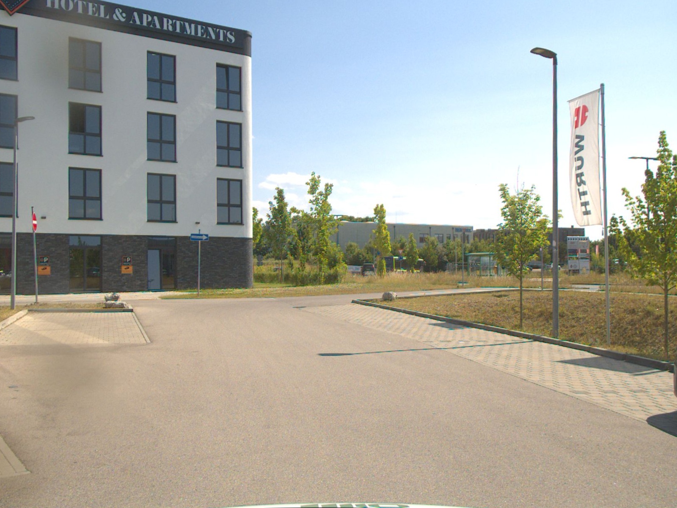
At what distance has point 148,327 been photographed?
1645 centimetres

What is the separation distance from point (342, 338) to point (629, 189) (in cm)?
894

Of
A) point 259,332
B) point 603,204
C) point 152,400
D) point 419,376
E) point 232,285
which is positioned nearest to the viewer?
point 152,400

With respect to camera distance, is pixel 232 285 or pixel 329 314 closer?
pixel 329 314

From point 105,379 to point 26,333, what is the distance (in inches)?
271

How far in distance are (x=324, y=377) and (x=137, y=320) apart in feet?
35.0

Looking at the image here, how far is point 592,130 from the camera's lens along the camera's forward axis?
69.1 feet

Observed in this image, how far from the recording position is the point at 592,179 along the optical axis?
21017mm

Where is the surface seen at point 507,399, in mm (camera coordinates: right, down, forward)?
(1948, 1595, 7935)

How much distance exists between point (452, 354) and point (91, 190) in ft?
92.2

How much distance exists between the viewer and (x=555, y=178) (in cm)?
1510

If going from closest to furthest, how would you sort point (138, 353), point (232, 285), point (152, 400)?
point (152, 400) → point (138, 353) → point (232, 285)

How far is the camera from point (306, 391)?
319 inches

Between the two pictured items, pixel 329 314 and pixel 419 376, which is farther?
pixel 329 314

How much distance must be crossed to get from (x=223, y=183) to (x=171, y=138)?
3.84 meters

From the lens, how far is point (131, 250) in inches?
1419

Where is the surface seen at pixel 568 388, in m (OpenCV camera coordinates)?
(2.96, 1.65, 8.90)

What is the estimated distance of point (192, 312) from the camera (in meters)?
21.9

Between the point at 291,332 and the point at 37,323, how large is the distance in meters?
6.70

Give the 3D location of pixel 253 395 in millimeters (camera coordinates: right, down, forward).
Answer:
(-986, 1560, 7889)

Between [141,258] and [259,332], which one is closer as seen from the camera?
[259,332]

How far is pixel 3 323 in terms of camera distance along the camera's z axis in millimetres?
15944

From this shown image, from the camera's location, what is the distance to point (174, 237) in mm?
37605
